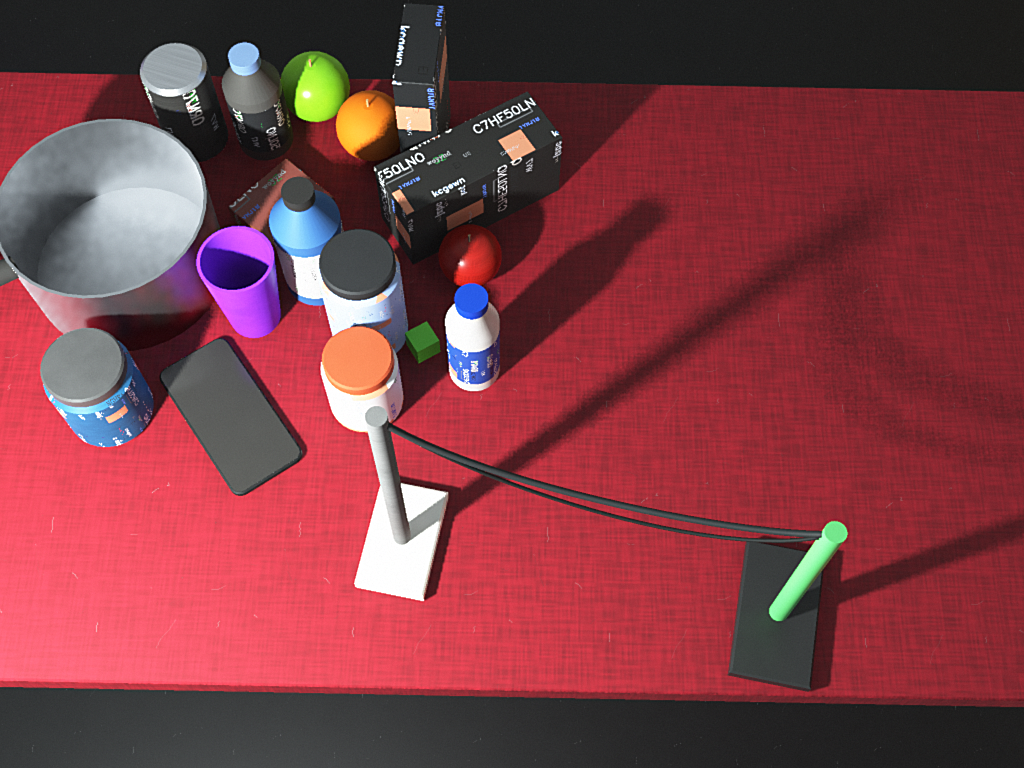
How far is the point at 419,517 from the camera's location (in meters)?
1.216

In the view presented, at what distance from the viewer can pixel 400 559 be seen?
1199mm

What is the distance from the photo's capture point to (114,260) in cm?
134.3

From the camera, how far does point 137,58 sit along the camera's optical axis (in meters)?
2.547

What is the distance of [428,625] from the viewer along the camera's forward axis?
46.77 inches

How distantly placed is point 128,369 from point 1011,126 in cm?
96.0

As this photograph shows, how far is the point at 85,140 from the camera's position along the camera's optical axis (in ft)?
4.261

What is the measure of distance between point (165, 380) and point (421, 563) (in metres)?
0.317

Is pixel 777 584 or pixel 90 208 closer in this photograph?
pixel 777 584

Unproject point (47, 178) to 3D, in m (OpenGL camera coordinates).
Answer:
(-0.463, 0.205, -1.307)

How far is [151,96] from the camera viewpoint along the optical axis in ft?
4.280

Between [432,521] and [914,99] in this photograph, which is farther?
[914,99]

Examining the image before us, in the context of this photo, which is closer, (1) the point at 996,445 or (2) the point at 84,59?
(1) the point at 996,445

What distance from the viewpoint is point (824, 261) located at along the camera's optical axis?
1353mm

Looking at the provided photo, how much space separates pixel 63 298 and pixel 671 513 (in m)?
0.595

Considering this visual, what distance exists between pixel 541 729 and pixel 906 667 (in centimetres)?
93.1

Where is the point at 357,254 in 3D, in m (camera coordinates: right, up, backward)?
(-0.140, 0.117, -1.190)
